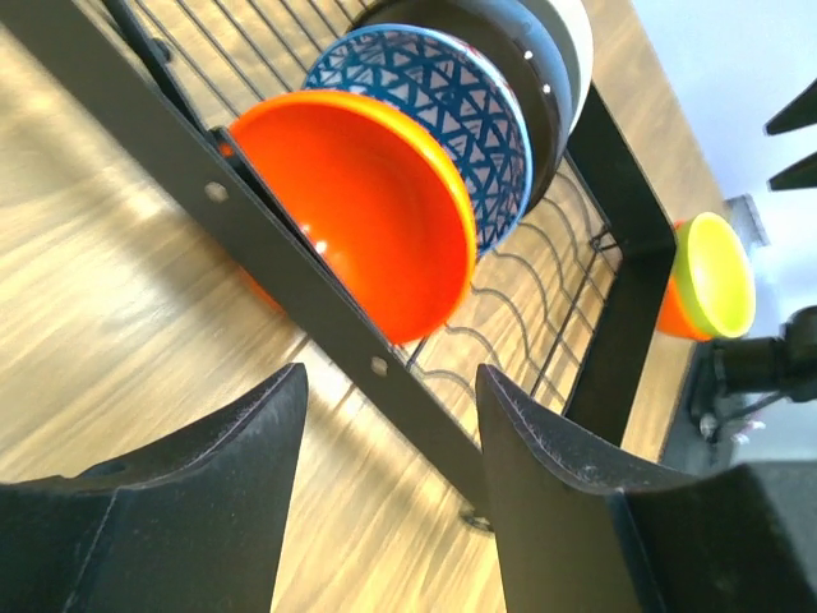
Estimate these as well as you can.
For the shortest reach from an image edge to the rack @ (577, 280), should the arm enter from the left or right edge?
Right
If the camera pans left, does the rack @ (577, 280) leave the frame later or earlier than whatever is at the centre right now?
Earlier
